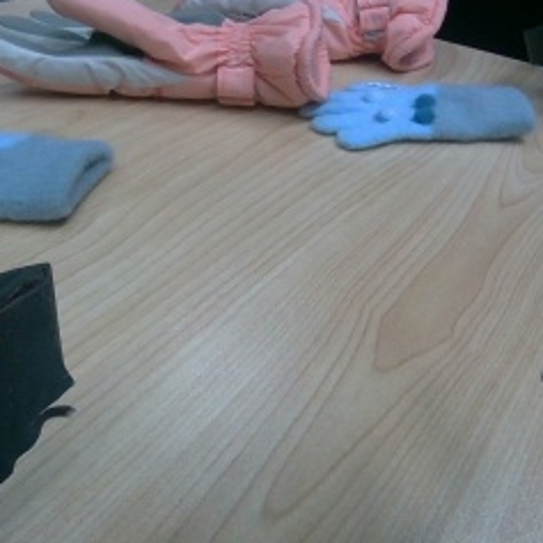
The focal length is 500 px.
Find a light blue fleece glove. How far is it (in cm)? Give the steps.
Position in the image: (376, 113)
Opposite edges: (305, 115), (534, 115)
Apparent size = 534 - 305 = 229 px
True size: about 13.2 cm
Depth = focal length * true size / apparent size = 500 * 13.2 / 229 = 28.8 cm
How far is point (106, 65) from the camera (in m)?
0.284
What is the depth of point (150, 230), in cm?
20.8
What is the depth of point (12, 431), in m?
0.076
